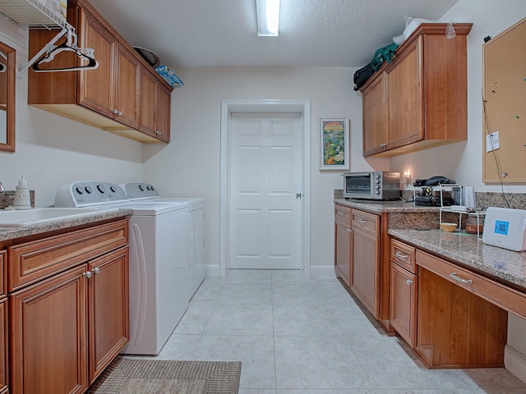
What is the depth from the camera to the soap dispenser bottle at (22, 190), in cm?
150.6
